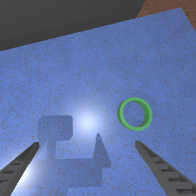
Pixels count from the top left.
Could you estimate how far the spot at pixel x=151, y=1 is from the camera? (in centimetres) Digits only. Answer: 178
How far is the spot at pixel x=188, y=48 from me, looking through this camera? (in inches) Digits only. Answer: 18
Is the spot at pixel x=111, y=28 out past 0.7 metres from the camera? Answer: no
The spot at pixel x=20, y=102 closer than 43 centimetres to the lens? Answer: yes
